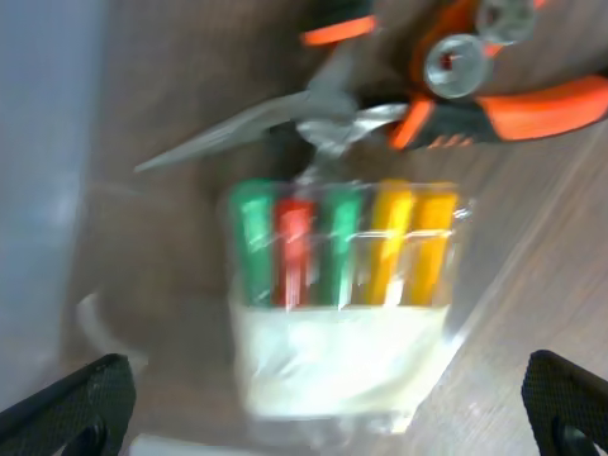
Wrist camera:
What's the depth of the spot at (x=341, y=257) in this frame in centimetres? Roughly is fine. Maybe 12 cm.
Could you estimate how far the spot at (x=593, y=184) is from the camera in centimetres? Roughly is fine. Maybe 14 cm.
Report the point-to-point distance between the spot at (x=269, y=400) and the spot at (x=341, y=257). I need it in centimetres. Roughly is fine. Straight line: 6 cm.
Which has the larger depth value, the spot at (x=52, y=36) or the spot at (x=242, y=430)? The spot at (x=242, y=430) sits farther back.
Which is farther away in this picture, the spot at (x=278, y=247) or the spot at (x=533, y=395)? My answer is the spot at (x=278, y=247).
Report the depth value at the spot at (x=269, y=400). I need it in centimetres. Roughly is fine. 14 cm or so.
